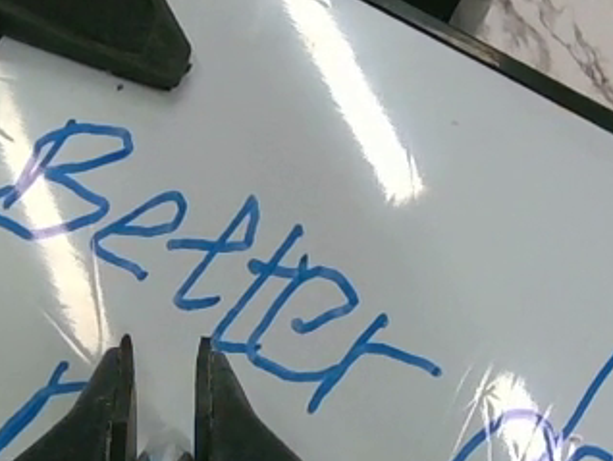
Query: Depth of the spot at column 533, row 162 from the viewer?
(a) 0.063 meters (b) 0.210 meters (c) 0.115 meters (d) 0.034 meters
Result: b
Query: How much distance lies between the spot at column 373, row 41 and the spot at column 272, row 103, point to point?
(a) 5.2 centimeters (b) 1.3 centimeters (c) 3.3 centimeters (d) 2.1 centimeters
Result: c
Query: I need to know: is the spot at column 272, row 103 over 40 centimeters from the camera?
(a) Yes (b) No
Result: b
